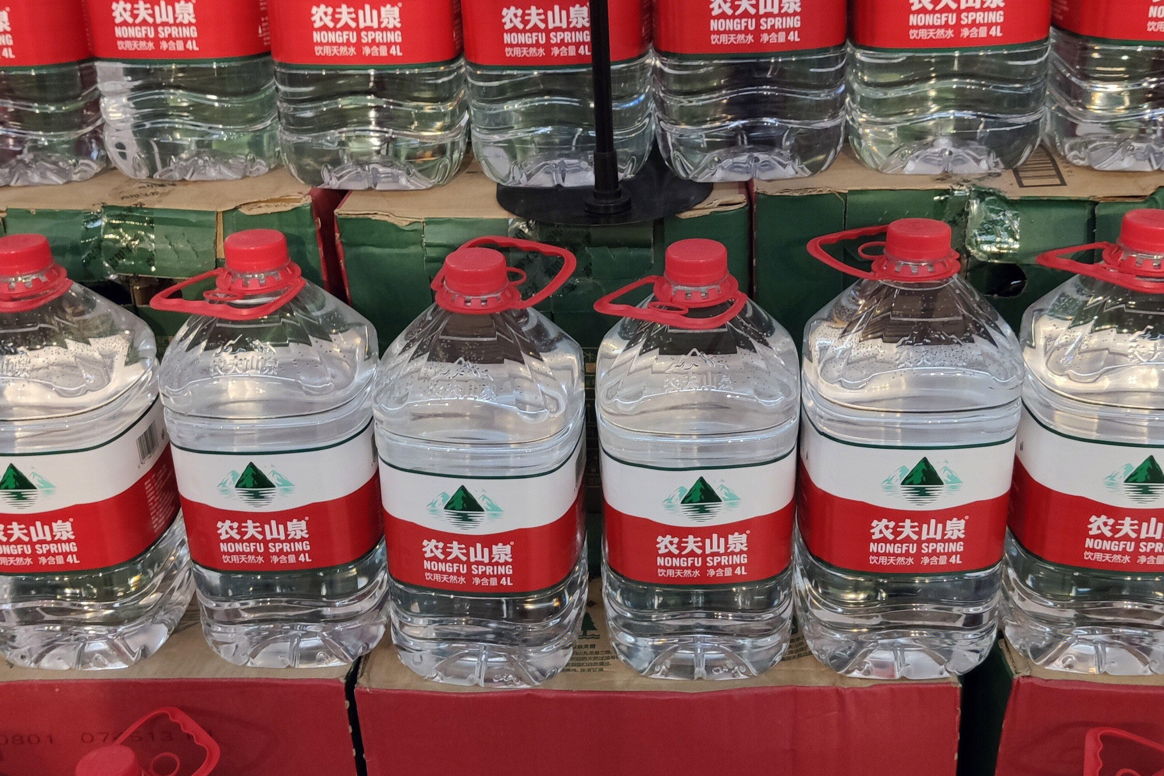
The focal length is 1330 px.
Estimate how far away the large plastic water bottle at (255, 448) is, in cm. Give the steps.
Opposite edges: (258, 230), (288, 667)
True span ≈ 32.7 cm
Apparent span = √((288 − 258)² + (667 − 230)²) = 438 px
Depth = focal length × true span ÷ apparent span = 1330 × 32.7 ÷ 438 = 99.3 cm
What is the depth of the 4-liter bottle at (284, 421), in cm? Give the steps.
Opposite edges: (259, 230), (290, 666)
True span ≈ 32.6 cm
Apparent span = √((290 − 259)² + (666 − 230)²) = 437 px
Depth = focal length × true span ÷ apparent span = 1330 × 32.6 ÷ 437 = 99.2 cm
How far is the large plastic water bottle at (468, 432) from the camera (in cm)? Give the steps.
Opposite edges: (476, 238), (482, 685)
True span ≈ 32.4 cm
Apparent span = √((482 − 476)² + (685 − 238)²) = 447 px
Depth = focal length × true span ÷ apparent span = 1330 × 32.4 ÷ 447 = 96.4 cm
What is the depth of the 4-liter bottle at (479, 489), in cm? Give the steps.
Opposite edges: (476, 238), (482, 686)
True span ≈ 32.4 cm
Apparent span = √((482 − 476)² + (686 − 238)²) = 448 px
Depth = focal length × true span ÷ apparent span = 1330 × 32.4 ÷ 448 = 96.2 cm
